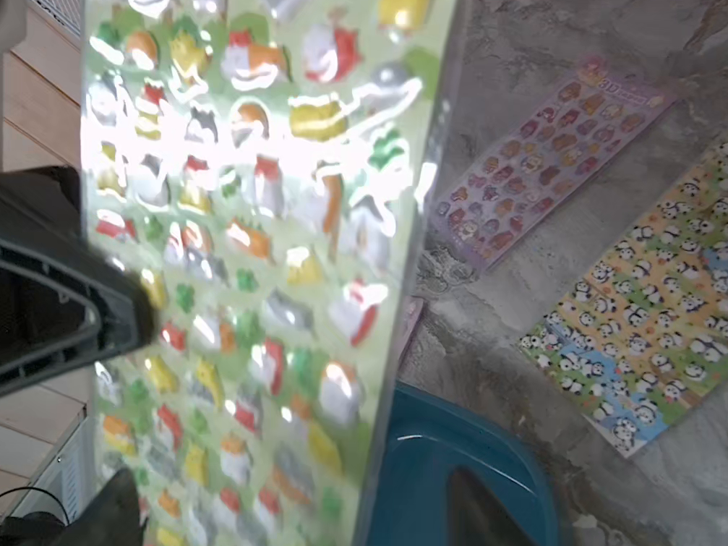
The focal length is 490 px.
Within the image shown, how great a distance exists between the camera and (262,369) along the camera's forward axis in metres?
0.113

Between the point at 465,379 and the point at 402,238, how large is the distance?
329 millimetres

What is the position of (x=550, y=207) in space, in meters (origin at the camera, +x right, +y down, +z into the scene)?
(0.147, -0.052, 0.417)

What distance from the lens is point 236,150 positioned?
101 millimetres

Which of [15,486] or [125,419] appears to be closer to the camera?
[125,419]

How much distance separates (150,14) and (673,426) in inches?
13.13

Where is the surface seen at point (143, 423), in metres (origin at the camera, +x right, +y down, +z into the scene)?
(-0.066, 0.041, 0.141)

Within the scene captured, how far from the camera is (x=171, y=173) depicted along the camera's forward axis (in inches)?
4.39

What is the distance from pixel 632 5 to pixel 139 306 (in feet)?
1.668

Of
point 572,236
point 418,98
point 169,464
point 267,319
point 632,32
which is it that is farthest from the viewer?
point 632,32

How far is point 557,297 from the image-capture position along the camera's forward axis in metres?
0.385

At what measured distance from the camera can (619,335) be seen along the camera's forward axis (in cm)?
34.9

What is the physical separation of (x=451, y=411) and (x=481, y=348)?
0.086 m

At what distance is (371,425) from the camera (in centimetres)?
10.3

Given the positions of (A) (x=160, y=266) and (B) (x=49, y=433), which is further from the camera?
(B) (x=49, y=433)

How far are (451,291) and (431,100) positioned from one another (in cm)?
37.1

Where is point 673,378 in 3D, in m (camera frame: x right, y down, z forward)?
(0.177, 0.055, 0.321)

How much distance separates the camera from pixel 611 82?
0.436m

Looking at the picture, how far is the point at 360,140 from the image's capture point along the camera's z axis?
3.39 inches

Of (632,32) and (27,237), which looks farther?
(632,32)

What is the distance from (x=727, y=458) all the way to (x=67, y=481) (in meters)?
0.748

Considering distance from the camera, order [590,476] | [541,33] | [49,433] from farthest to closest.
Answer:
[49,433] > [541,33] > [590,476]

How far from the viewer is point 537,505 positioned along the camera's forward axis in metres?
0.324
